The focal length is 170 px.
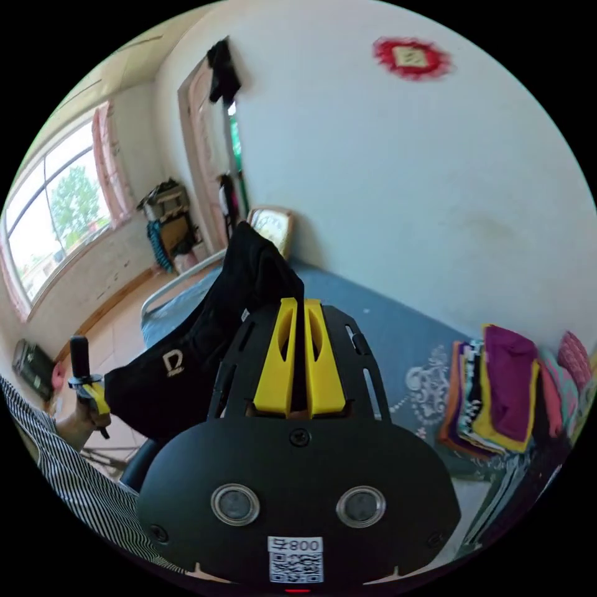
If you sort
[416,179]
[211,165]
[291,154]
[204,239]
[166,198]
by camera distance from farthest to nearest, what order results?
[204,239], [166,198], [211,165], [291,154], [416,179]

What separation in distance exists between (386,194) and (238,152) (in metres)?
0.864

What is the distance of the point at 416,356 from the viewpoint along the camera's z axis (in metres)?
0.532

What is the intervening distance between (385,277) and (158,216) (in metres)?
2.098

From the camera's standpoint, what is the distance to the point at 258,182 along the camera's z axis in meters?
0.812

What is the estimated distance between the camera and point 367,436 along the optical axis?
0.044 m

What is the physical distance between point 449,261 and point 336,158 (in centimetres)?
54.9

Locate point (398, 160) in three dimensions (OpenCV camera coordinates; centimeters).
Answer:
(30.6, -45.1, 38.6)

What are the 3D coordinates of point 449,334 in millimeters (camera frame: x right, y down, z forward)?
(611, 123, 565)

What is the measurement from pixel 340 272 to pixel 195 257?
74.37 inches

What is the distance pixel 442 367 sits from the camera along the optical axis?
0.484m

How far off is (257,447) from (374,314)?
0.706 meters

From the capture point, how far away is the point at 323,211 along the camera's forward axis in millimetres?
692

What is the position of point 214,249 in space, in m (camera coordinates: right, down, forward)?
(-1.024, -0.656, 1.853)

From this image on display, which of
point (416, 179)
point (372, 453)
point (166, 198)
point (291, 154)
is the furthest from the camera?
point (166, 198)

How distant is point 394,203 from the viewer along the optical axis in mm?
490

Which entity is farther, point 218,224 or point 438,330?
point 218,224

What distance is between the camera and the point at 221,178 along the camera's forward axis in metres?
0.833

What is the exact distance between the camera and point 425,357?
0.523 metres

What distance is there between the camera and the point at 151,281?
6.662 ft

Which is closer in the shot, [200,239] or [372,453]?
[372,453]

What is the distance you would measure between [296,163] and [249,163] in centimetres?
35.2

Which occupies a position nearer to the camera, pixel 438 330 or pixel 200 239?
pixel 438 330
